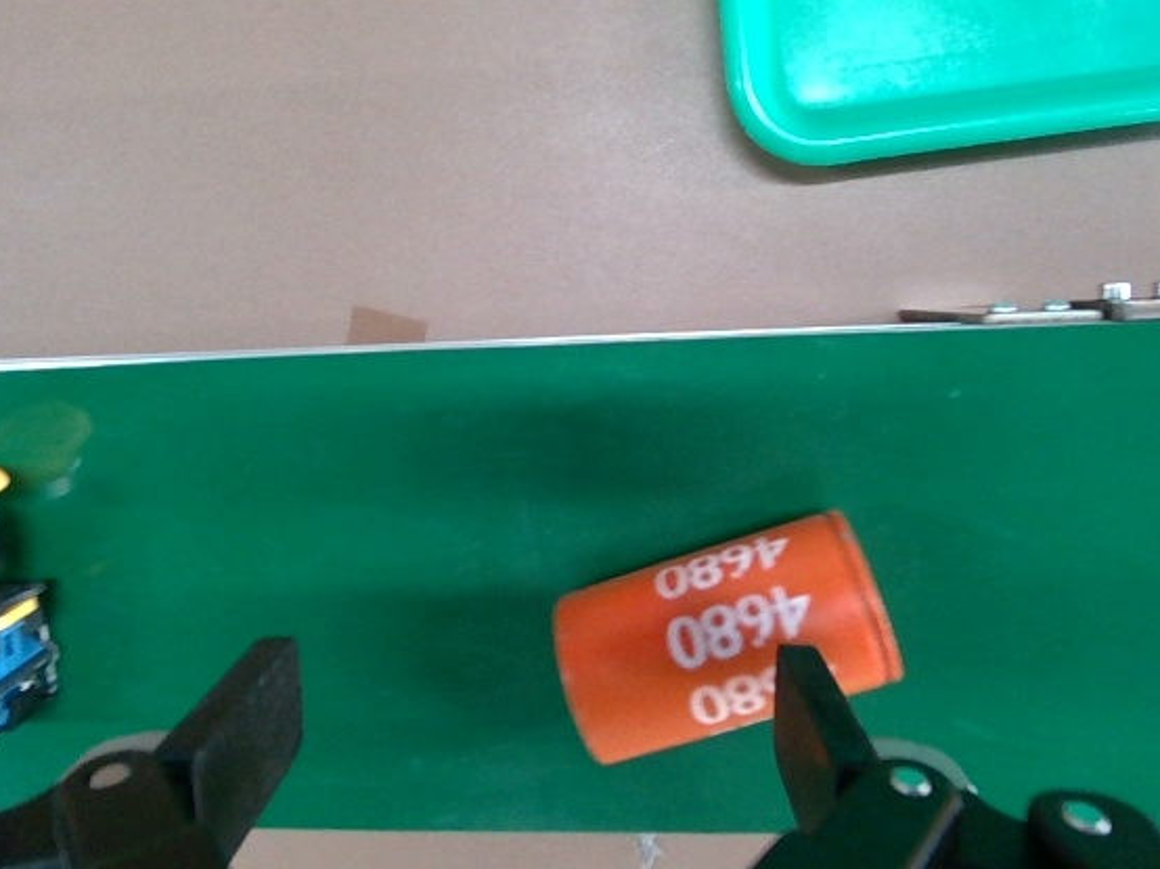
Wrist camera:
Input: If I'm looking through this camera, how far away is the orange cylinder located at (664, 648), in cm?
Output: About 20.5 cm
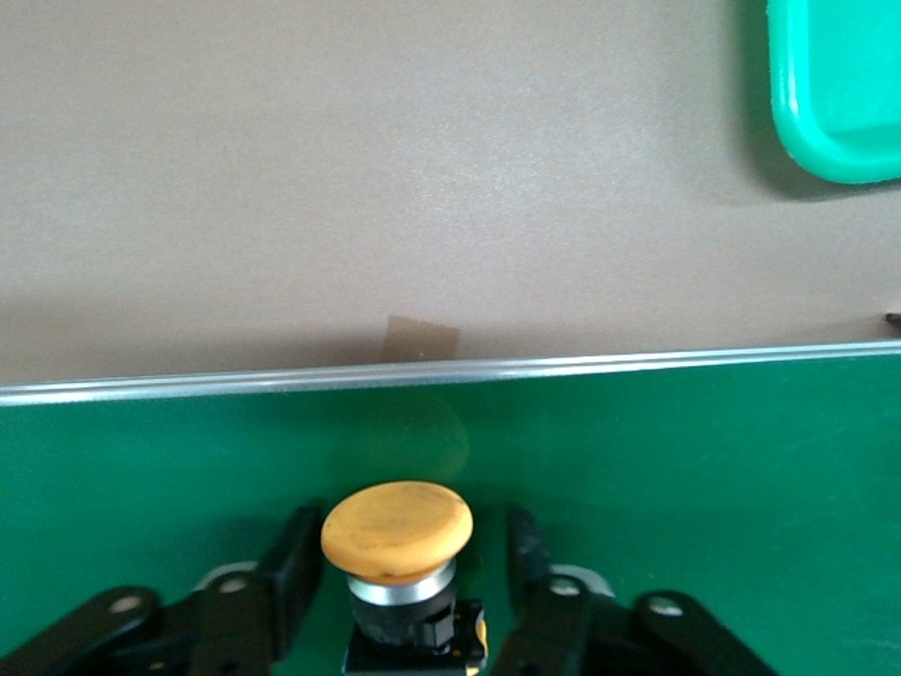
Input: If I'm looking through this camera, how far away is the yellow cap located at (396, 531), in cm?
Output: About 13.1 cm
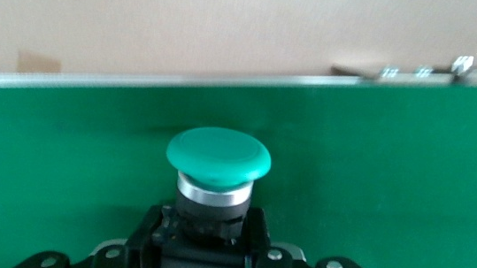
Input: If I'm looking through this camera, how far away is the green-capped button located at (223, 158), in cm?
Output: About 13.2 cm
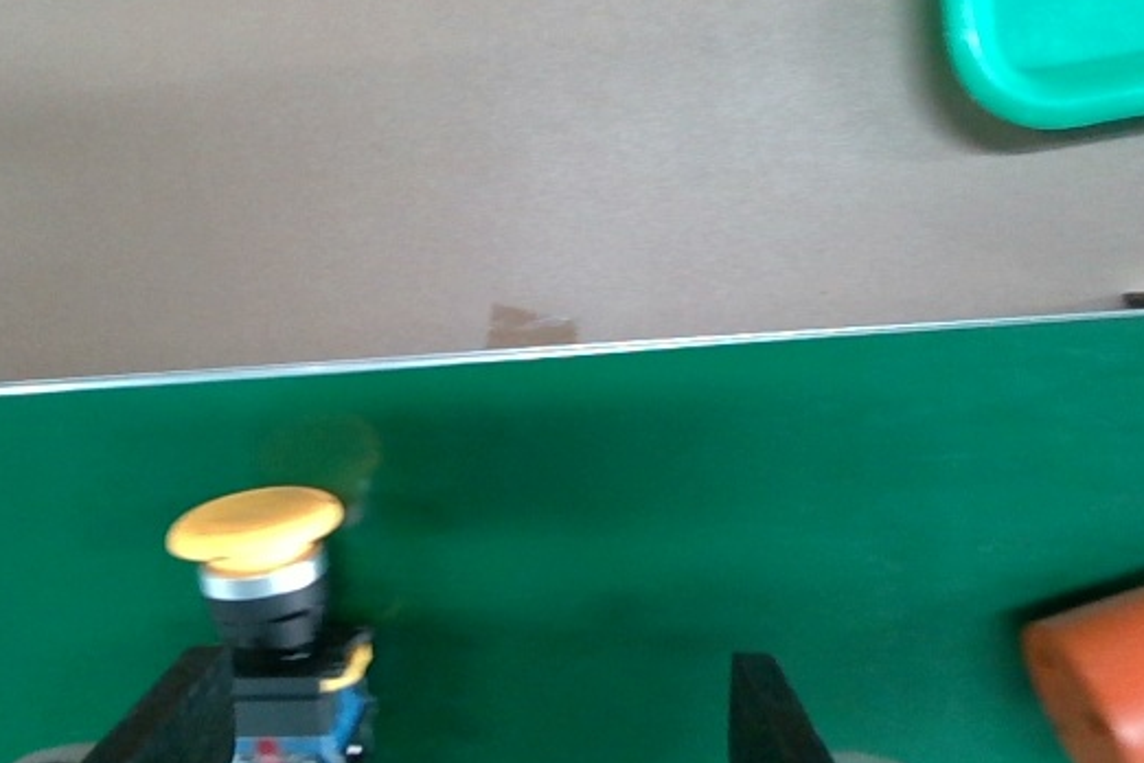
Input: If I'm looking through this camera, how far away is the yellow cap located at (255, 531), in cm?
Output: About 20.0 cm
